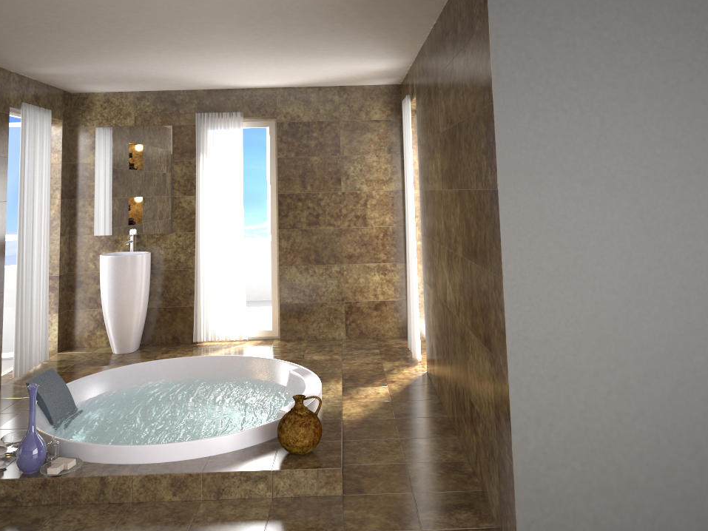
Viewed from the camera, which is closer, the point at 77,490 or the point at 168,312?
the point at 77,490

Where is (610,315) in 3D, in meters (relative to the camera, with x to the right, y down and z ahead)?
(1.02, 0.19, 2.66)

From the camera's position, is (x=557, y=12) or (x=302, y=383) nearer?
(x=557, y=12)

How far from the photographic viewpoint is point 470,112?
302cm

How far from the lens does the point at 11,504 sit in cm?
334

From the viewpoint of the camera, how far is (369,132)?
20.7 ft

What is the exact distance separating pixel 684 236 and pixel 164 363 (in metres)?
3.79

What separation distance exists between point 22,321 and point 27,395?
695mm

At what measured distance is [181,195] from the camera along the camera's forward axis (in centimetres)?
636

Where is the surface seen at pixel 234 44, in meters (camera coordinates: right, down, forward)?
(-0.85, -1.55, 4.33)

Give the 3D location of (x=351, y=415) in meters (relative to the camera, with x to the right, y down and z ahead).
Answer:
(-0.02, 0.93, 4.45)

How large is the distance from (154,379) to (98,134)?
106 inches

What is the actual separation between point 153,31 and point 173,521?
8.97ft

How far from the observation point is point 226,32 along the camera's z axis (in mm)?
3986

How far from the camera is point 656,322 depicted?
2.67 meters

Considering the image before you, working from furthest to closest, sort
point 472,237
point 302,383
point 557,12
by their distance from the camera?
point 302,383 > point 472,237 > point 557,12

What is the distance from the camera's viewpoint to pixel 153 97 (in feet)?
20.5

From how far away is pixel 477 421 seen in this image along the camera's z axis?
3.39m

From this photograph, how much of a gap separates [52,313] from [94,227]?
0.87 m

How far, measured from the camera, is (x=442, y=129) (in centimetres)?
386

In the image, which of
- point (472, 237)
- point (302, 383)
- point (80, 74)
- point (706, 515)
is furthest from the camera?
point (80, 74)

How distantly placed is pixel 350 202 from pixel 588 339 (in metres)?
3.95
